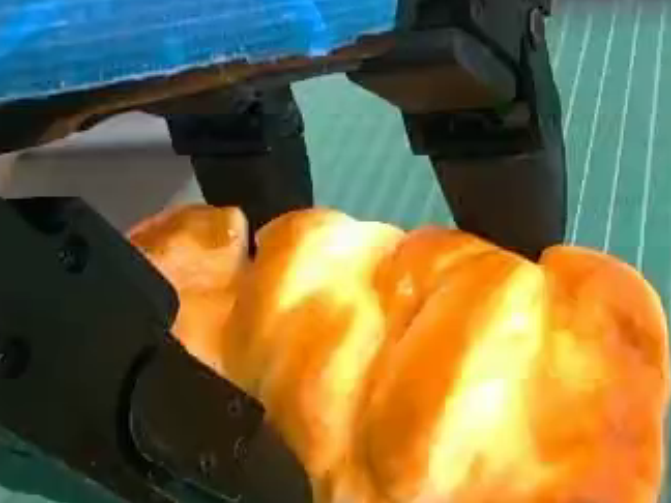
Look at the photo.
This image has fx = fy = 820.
Is point (21, 501) nearer to the camera than point (543, 448), or the other way round?
point (543, 448)
Point (317, 170) and point (607, 501): distance, in m? Just the number.
0.196
What's the depth of point (634, 237) in this frame, in m? Just the number.
0.226
Could you figure out which of point (607, 501) and point (317, 170) is farther away?
point (317, 170)
Measure point (634, 237) to point (21, 501), straight line. In m, please. Just the number.
0.178
Estimate how far from the lens point (663, 75) is. In m, please. Just the number.
0.279
Judging from the image, how far is point (663, 75) from point (591, 193), in m? Just the number.
0.069
